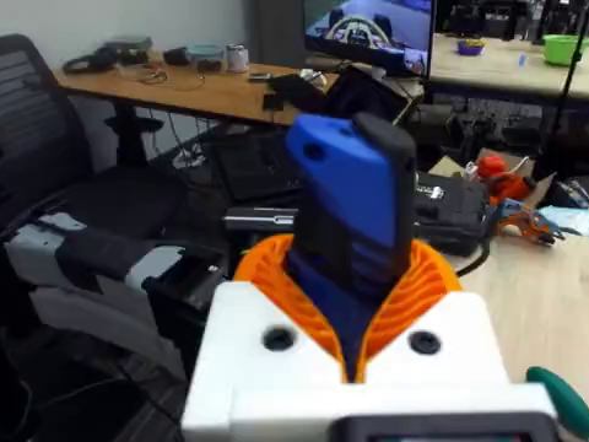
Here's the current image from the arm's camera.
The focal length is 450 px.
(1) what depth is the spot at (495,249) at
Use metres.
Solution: It's 0.752 m away.
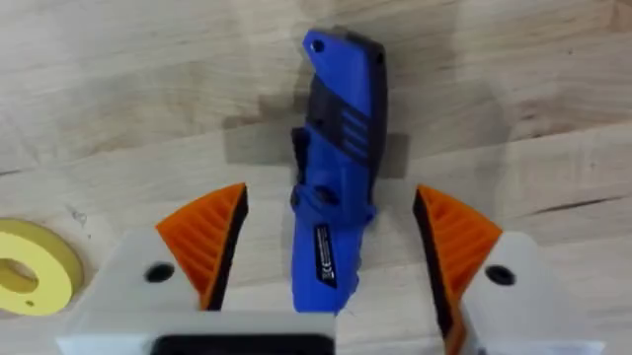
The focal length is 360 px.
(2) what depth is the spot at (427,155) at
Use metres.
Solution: It's 0.246 m away.
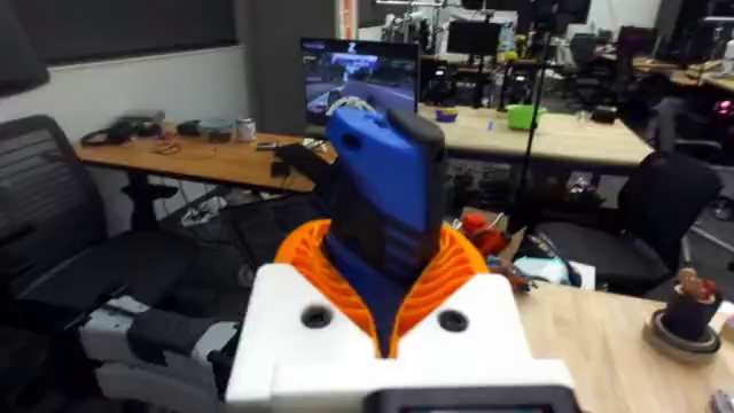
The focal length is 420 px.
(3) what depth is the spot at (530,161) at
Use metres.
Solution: It's 2.232 m away.
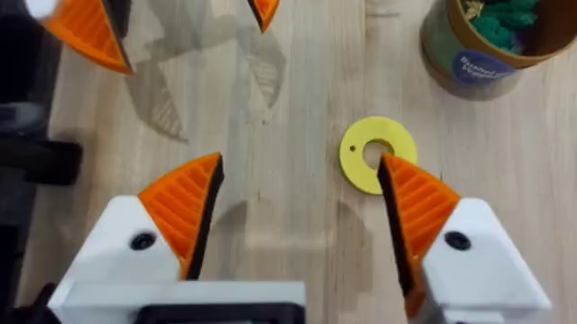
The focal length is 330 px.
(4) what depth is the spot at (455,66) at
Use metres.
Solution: It's 0.369 m away.
